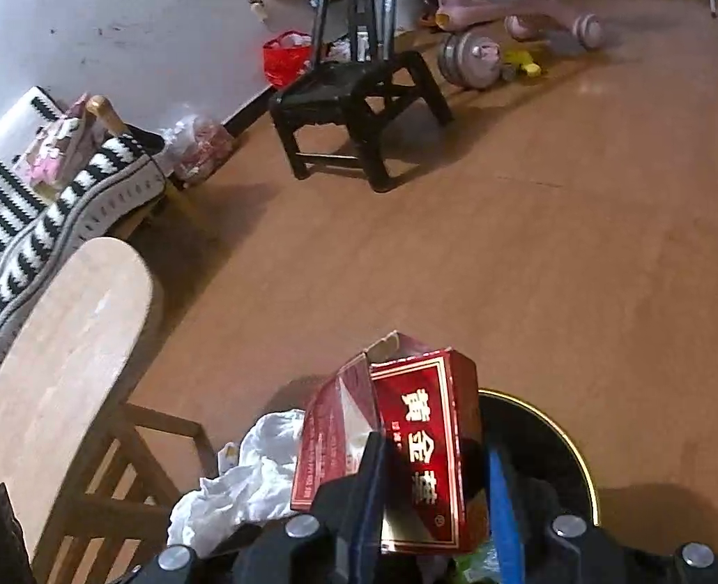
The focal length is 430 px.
[INFO] red cigarette carton visible: 1
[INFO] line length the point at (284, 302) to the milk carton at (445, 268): Can't see any milk carton
